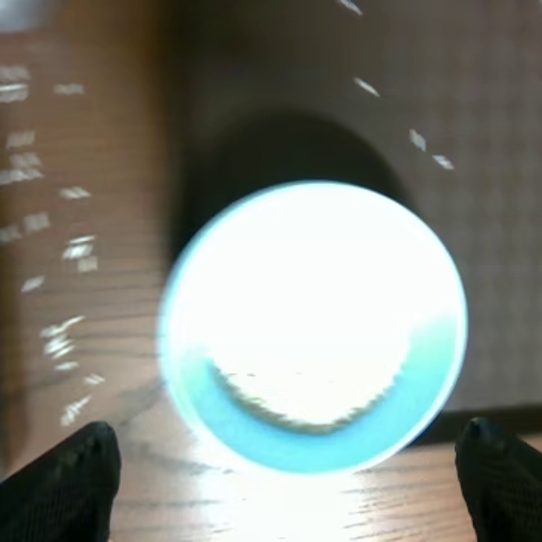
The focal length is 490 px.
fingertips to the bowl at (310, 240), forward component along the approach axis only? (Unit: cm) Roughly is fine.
~12 centimetres
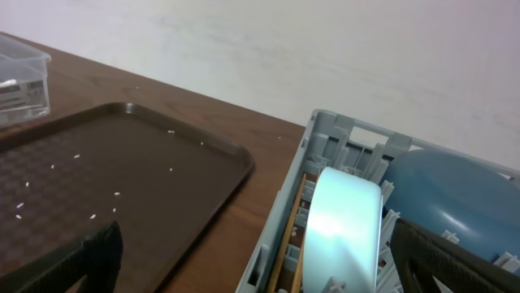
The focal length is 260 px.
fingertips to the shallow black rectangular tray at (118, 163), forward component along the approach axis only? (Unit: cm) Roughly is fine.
~25 centimetres
